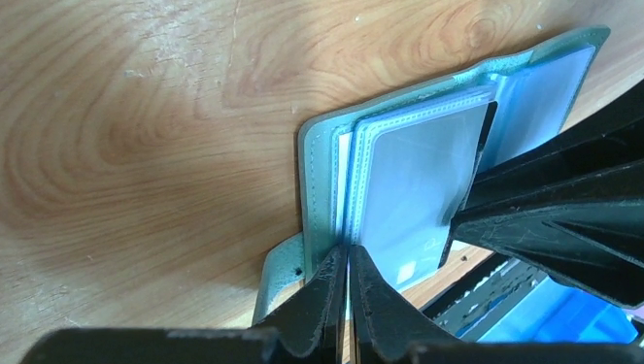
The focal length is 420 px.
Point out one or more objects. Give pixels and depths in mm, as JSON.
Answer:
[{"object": "card holder", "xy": [319, 161], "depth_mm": 118}]

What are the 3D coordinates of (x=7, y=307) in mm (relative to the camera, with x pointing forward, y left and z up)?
(89, 65, -26)

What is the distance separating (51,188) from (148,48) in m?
0.032

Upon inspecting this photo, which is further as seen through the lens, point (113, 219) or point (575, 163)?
point (575, 163)

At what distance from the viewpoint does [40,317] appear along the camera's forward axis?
9.5 cm

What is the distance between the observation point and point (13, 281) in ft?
0.286

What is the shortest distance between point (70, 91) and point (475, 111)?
4.66 inches

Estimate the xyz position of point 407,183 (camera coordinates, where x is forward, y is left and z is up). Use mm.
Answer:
(143, -29, -1)

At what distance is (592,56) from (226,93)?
180 millimetres

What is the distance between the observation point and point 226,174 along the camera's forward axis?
10.6cm

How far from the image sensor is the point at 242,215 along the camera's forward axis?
11.6 cm

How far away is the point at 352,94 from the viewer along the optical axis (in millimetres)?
118

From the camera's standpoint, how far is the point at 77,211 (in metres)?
0.088

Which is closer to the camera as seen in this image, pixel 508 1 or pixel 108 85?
pixel 108 85

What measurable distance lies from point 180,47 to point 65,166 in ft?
0.102

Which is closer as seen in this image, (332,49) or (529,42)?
(332,49)

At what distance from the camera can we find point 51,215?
85mm

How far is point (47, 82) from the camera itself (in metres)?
0.073
